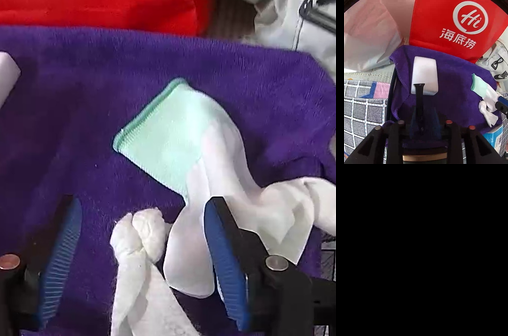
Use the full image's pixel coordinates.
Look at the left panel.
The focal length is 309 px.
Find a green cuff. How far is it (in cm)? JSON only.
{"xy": [187, 145], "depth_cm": 18.2}
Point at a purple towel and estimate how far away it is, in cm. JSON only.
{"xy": [87, 105], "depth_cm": 23.4}
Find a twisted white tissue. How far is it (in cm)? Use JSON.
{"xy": [142, 265], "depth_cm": 15.0}
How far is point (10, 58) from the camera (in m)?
0.26
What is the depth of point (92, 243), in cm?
17.7
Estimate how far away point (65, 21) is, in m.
0.24
